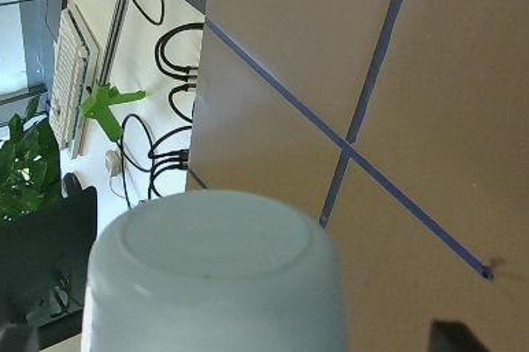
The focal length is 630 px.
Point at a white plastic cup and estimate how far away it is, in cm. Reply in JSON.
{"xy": [214, 334], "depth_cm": 13.3}
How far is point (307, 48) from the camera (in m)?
0.588
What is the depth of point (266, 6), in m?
0.622
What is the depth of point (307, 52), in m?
0.590
